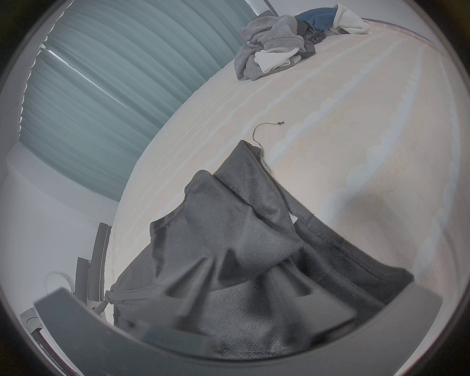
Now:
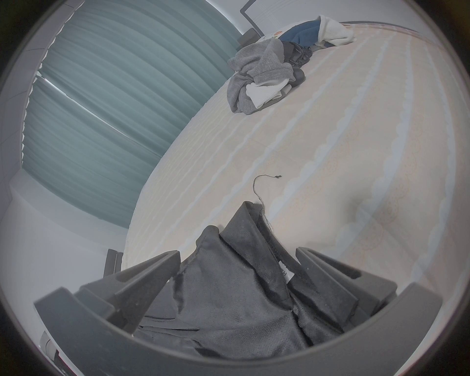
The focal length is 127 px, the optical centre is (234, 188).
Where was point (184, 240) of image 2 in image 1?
[173, 197]
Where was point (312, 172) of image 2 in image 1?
[317, 119]
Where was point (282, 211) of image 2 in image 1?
[283, 153]
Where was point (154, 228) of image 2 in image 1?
[144, 192]
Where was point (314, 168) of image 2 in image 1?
[320, 116]
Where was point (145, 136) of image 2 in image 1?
[145, 108]
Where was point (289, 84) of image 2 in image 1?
[299, 55]
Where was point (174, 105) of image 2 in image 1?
[177, 77]
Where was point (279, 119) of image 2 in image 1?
[286, 81]
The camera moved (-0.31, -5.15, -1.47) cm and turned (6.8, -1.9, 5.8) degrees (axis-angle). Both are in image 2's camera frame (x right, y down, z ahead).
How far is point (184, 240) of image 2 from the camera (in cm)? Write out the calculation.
Same point in image 1: (173, 197)
Lens distortion: too large to triangulate
Estimated depth: about 23.7 cm
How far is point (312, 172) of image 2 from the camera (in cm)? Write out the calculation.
Same point in image 1: (317, 119)
Lens distortion: too large to triangulate
Estimated depth: about 13.2 cm
